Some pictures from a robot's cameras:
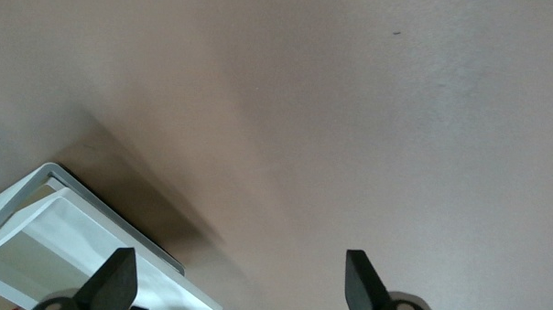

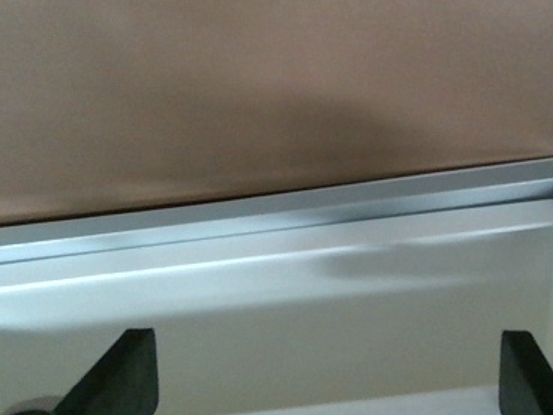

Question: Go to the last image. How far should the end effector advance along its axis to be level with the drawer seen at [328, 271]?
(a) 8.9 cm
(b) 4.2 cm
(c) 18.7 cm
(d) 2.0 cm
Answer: (b)

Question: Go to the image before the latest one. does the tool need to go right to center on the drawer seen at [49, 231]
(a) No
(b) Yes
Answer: (a)

